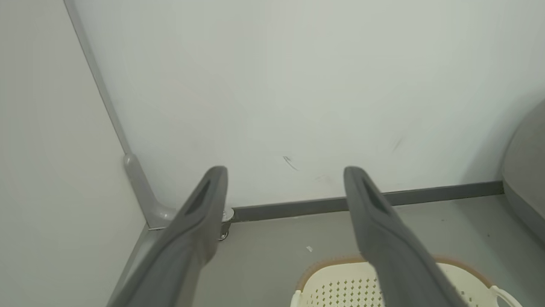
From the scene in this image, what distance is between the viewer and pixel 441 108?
0.60 meters

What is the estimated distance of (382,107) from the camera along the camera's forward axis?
60.2 cm

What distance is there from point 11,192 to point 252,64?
0.39m

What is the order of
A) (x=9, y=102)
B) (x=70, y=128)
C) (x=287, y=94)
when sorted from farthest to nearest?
(x=287, y=94) > (x=70, y=128) > (x=9, y=102)

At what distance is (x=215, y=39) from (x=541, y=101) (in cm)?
64.0

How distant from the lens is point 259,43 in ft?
1.73

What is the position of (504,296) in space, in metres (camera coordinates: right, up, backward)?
(0.305, -0.190, -0.374)

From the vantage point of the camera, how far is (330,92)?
582 mm

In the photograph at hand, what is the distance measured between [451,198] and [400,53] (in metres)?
0.43

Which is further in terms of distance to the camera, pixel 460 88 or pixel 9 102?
pixel 460 88

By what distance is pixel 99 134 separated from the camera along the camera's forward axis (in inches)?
21.32

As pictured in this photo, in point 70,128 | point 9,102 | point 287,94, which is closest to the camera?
point 9,102

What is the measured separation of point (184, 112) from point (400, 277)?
58.8 cm

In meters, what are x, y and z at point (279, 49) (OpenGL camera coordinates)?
(0.013, 0.189, -0.534)

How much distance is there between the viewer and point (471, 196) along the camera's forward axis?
0.74 meters

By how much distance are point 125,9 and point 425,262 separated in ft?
1.90

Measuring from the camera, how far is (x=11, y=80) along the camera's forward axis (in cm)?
36.8

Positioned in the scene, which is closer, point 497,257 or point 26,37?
point 26,37

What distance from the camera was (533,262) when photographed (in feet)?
1.88

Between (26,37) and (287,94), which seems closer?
(26,37)

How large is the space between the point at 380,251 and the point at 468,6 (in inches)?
23.44

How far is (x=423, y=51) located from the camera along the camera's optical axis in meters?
0.53

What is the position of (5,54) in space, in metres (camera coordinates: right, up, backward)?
(-0.324, 0.120, -0.360)
